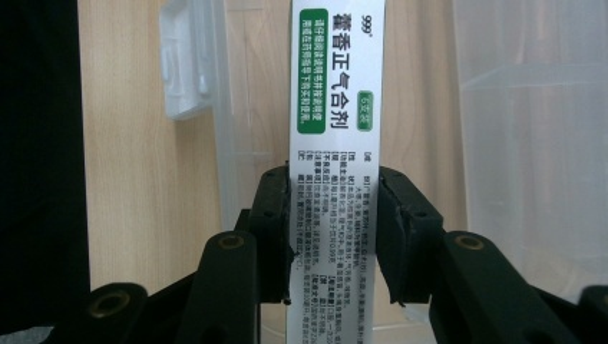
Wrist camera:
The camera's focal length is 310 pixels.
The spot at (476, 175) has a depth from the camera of 258 millimeters.
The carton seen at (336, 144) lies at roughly 95 millimeters from the camera.
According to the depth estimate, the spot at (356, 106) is 94 millimeters from the camera.
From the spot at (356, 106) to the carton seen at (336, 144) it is 13 millimeters.
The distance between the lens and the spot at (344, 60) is 94 millimeters.
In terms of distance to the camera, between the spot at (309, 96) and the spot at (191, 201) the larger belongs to the spot at (191, 201).
